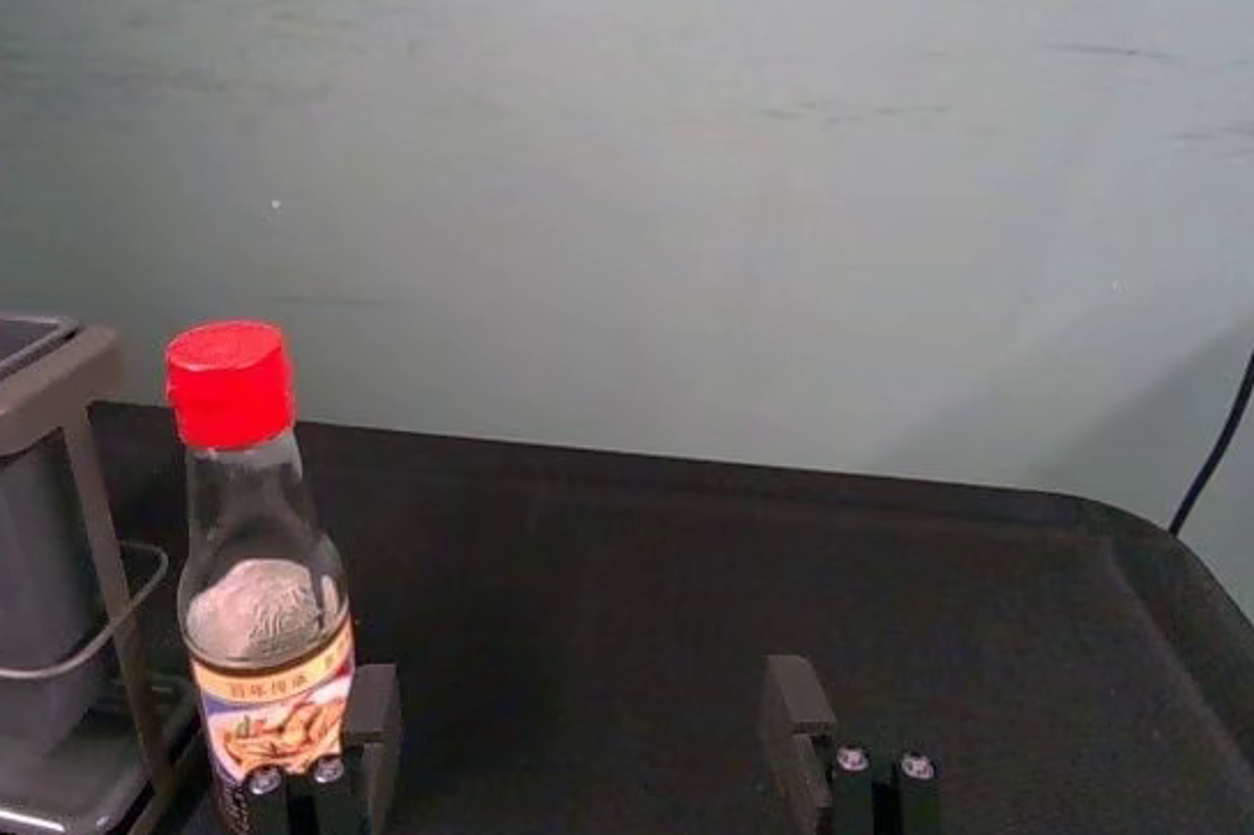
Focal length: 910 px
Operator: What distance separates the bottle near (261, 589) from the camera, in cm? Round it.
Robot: 25 centimeters
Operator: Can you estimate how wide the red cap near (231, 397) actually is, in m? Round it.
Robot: 0.03 meters
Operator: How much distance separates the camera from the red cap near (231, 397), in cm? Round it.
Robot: 23 centimeters
